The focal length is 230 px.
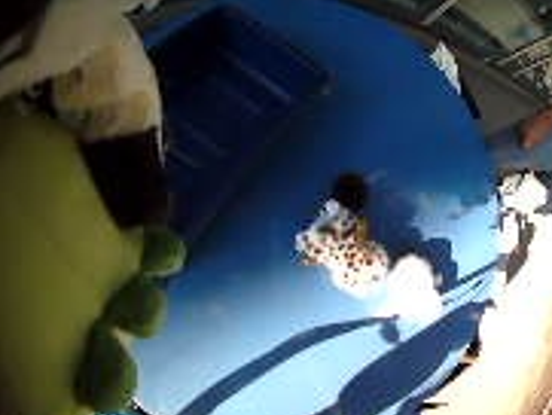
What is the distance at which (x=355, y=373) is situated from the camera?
0.348 metres

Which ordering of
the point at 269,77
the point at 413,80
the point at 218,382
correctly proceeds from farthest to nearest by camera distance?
the point at 413,80, the point at 269,77, the point at 218,382

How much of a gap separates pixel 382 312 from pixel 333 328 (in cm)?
10.3

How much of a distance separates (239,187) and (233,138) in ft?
0.262

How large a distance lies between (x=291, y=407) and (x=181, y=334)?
226mm

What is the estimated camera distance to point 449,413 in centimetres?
103.2

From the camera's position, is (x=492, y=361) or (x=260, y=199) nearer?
(x=260, y=199)

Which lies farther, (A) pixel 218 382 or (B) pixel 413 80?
(B) pixel 413 80

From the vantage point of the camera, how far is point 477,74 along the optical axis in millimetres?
1532

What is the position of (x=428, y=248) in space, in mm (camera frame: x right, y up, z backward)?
(318, -85, -410)

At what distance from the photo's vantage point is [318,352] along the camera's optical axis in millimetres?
349

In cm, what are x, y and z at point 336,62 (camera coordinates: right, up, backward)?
(10.7, 31.4, -44.4)

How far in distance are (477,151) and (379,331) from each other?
1.872ft

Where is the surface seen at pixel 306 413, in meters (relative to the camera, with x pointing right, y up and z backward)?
(0.024, -0.370, -0.325)

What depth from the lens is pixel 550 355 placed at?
1.259 meters

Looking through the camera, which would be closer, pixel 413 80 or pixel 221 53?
pixel 221 53

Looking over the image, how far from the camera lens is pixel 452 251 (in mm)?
419

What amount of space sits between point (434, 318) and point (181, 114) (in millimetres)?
638

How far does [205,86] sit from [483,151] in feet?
2.376

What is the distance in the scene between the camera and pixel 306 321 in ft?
1.166

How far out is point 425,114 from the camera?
0.462 m

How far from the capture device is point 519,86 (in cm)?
154.5

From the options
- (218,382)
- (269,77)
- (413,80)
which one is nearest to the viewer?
(218,382)
